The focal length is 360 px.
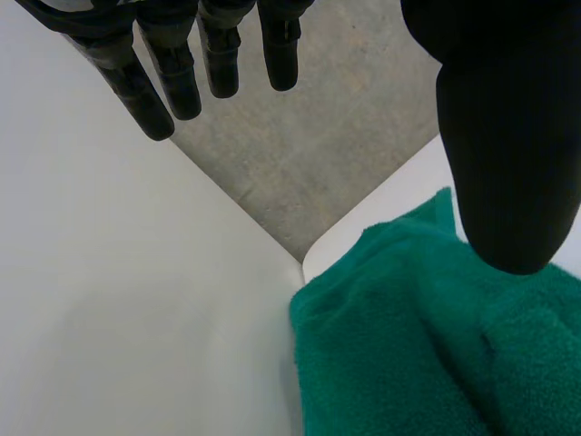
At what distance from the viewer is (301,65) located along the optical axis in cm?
49.9

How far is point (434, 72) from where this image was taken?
0.519 meters

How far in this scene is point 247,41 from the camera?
48.2cm

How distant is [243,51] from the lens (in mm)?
486

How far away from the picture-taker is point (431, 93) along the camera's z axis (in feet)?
1.735
